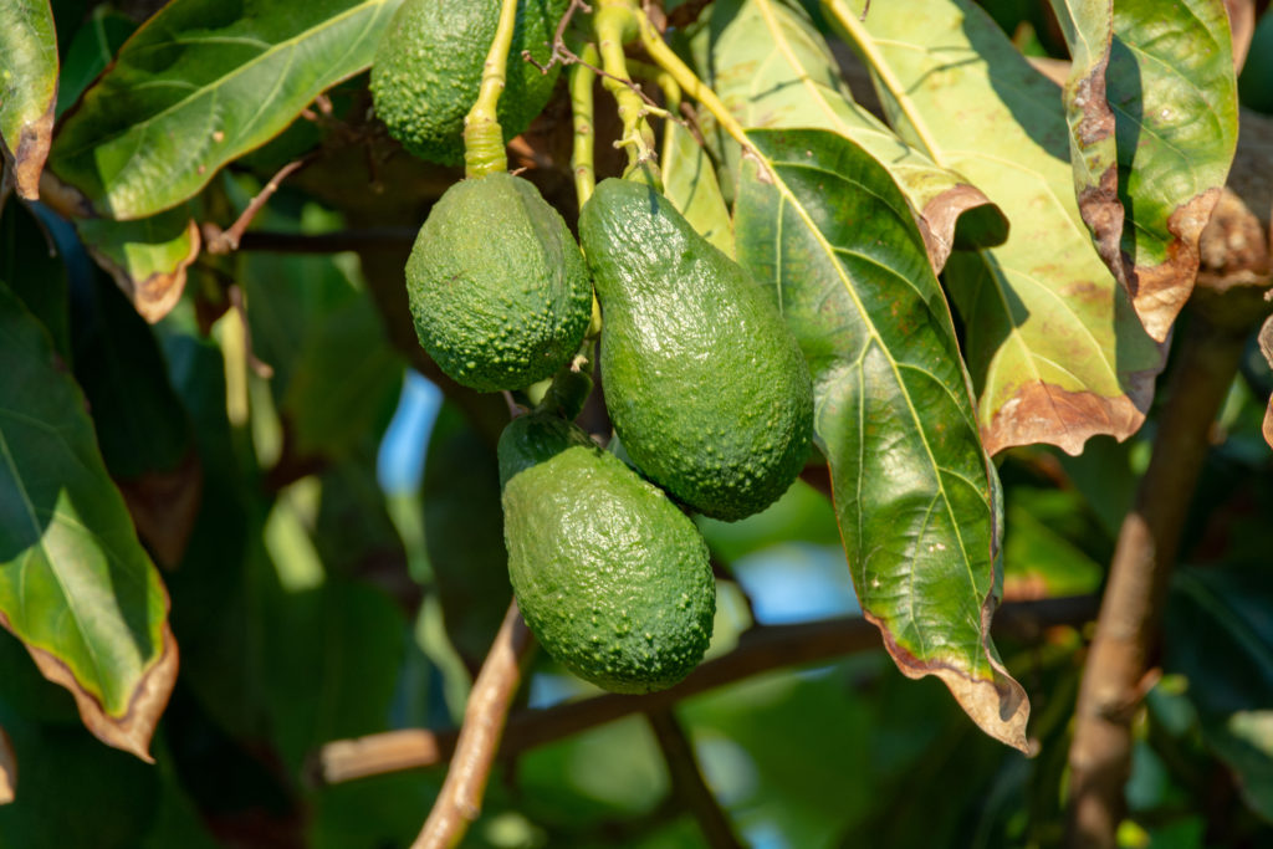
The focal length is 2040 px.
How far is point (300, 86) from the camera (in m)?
0.648
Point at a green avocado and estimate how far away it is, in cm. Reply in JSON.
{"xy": [694, 358], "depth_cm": 53.7}
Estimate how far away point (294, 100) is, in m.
0.647
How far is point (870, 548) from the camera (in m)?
0.590
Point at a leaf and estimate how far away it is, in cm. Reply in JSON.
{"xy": [889, 410], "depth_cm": 59.6}
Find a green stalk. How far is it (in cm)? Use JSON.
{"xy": [583, 122], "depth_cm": 57.9}
